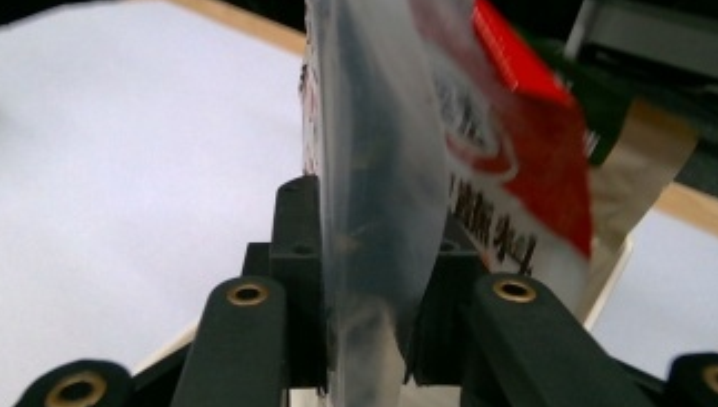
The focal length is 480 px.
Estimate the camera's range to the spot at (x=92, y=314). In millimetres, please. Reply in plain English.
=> The spot at (x=92, y=314) lies at roughly 289 millimetres from the camera.
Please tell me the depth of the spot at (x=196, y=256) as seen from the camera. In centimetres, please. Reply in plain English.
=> The camera sees the spot at (x=196, y=256) at a depth of 32.8 centimetres.
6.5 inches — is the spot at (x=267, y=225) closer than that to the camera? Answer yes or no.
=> No
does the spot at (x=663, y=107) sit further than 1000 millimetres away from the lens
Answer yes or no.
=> Yes
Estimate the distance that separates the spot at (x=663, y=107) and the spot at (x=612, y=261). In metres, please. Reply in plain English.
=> The estimated distance from the spot at (x=612, y=261) to the spot at (x=663, y=107) is 1.860 metres.
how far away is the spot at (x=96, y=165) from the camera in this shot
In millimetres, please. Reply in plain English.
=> The camera sees the spot at (x=96, y=165) at a depth of 383 millimetres.
